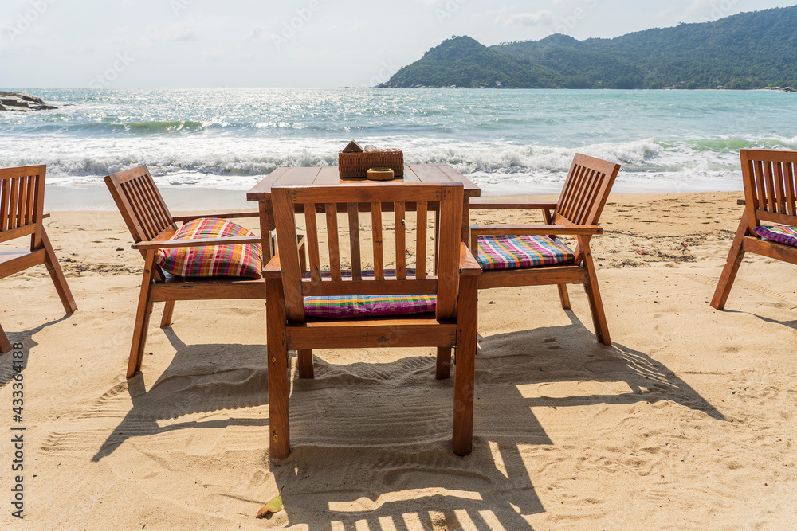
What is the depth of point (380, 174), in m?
2.977
